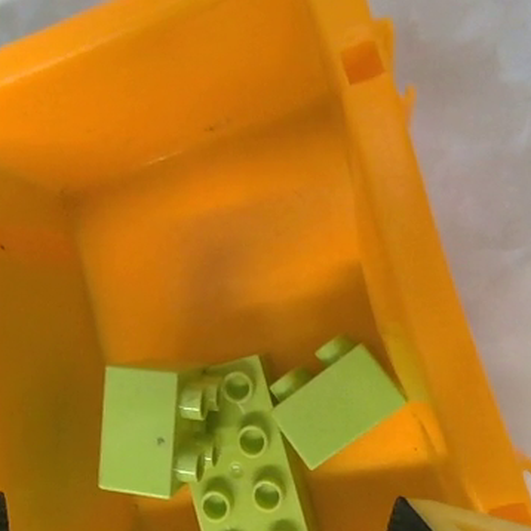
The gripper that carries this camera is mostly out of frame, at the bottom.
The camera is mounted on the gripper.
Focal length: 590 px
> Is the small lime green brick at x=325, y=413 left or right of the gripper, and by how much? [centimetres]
3.5 cm right, roughly.
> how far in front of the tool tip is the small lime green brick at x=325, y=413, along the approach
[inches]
2.3 in in the pointing direction.
